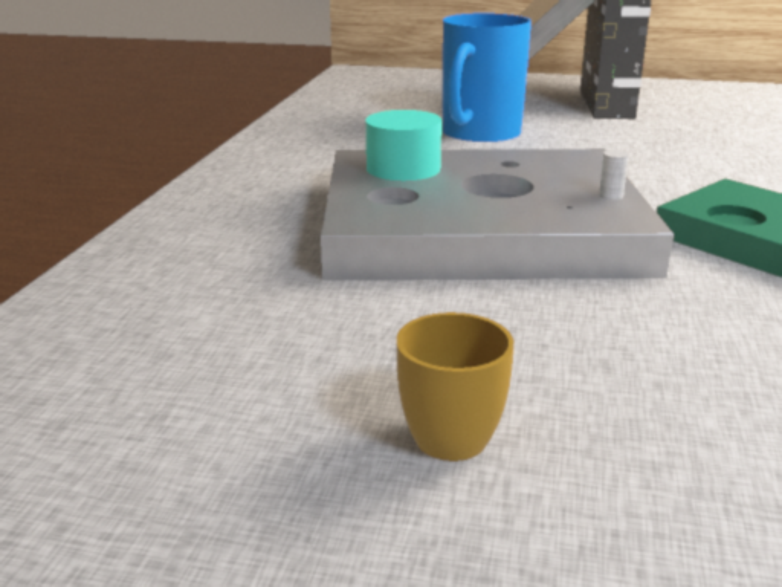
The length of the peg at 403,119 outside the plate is 1.4 inches.
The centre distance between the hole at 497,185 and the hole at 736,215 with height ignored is 5.9 inches.
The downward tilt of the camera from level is 27 deg.
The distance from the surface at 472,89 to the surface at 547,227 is 10.5 inches.
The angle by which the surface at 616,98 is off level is 90 deg.
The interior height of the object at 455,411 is 1.7 inches.
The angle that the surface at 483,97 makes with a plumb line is 1 deg.
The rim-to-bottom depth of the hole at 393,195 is 0.3 inches.
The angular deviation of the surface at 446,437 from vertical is 14 deg.
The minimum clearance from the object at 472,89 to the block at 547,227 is 3.2 inches.
